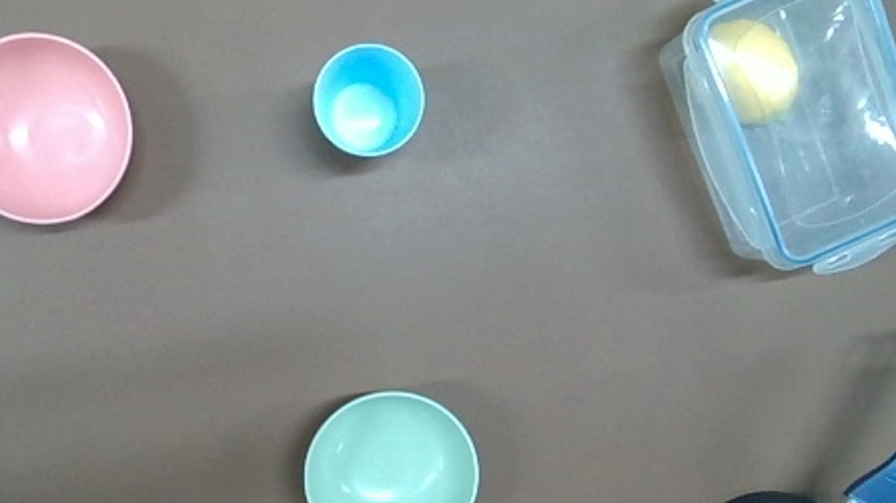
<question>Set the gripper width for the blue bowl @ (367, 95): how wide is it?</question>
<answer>81 mm</answer>
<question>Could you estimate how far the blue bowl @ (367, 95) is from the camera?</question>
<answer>593 mm</answer>
